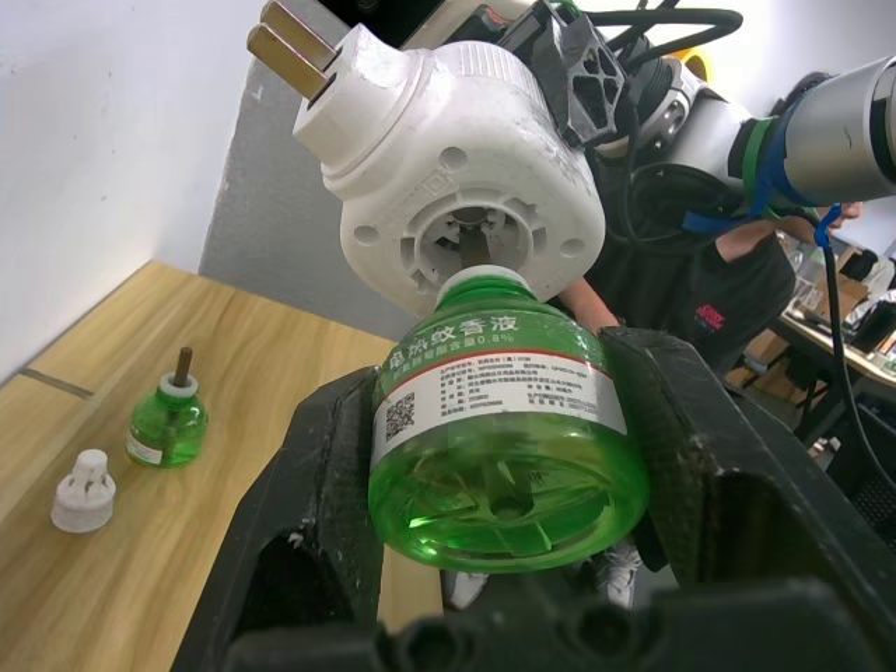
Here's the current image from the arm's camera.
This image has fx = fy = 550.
The white cap is at a depth of 257 mm.
